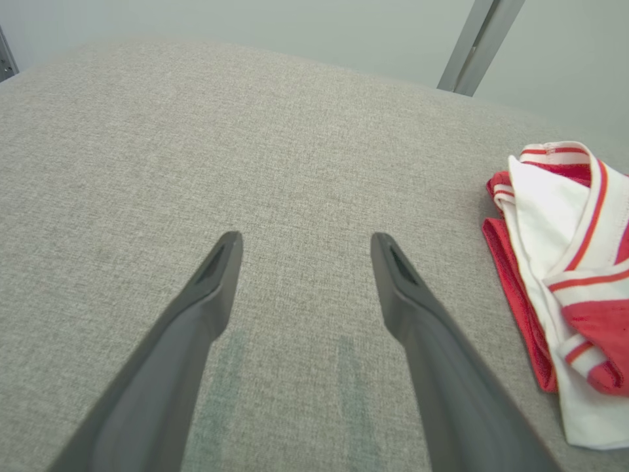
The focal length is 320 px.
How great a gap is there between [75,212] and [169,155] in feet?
0.214

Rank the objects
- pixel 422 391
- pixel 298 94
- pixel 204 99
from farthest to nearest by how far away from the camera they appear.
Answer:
pixel 298 94 → pixel 204 99 → pixel 422 391

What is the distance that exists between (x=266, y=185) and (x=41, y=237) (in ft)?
0.400

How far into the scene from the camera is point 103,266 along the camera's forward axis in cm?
14.7

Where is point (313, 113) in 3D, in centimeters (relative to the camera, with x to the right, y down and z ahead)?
(0.0, -10.2, 26.3)

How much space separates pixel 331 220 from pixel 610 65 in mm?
741

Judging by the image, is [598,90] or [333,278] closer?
[333,278]

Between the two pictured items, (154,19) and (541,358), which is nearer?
(541,358)

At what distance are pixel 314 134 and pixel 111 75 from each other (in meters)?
0.192

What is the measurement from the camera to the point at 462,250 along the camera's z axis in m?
0.191

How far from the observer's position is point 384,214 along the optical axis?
0.199m

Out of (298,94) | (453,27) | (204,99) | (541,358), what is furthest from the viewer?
(453,27)

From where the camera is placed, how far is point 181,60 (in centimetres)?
29.9

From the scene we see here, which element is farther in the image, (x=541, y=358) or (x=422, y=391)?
(x=541, y=358)

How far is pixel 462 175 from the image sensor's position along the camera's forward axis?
23.9 centimetres

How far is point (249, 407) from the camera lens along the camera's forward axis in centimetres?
12.6

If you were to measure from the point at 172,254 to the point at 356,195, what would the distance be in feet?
0.374

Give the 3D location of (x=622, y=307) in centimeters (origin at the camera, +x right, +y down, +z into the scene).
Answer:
(14.1, 3.3, 14.8)

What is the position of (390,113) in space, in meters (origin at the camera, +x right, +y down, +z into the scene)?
(0.068, -0.111, 0.287)

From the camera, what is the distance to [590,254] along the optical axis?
16.8 cm

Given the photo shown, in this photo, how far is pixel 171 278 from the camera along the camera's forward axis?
0.150 metres

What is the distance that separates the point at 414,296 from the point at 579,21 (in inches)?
29.44

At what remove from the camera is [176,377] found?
0.063 m
